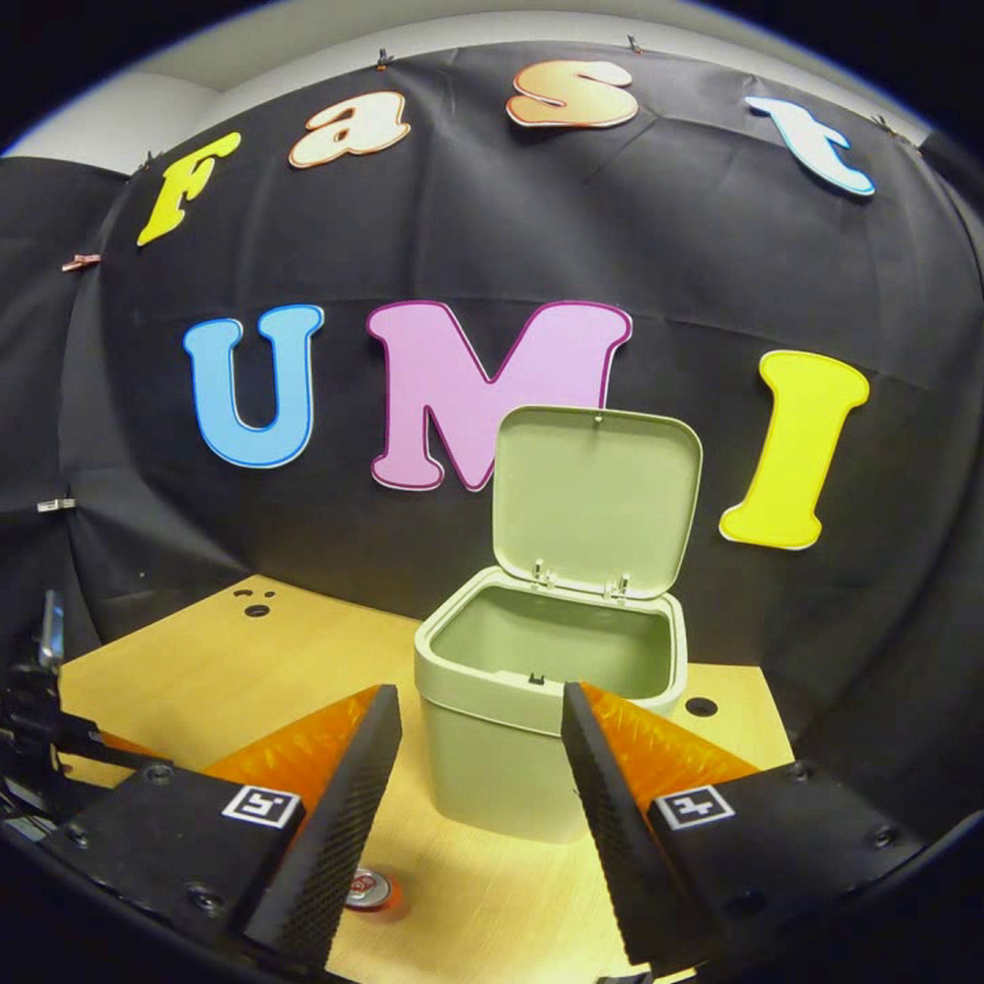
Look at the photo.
### Width of the lid at <597, 466> please.
A) 8 inches
B) 14 inches
A

### Give me the range from the camera to the desktop garbage bin at <562, 617>.
A) 4 inches
B) 2 inches
C) 9 inches
D) 18 inches
D

### I'd like the distance from the camera to the lid at <597, 466>.
A) 23 inches
B) 10 inches
C) 34 inches
D) 16 inches
D

